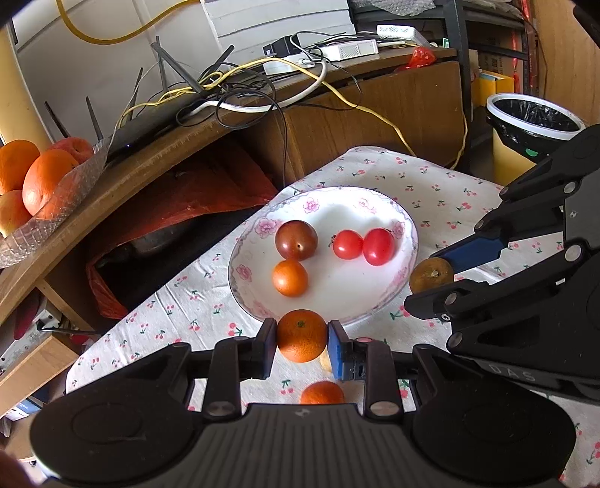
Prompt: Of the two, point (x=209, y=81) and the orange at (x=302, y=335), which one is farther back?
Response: point (x=209, y=81)

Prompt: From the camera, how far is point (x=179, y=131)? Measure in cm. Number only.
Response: 30.4

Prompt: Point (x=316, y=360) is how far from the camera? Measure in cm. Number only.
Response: 21.1

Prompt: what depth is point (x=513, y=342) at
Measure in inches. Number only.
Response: 2.7

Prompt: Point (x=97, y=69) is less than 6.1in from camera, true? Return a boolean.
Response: False

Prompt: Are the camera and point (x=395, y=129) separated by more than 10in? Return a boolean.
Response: True

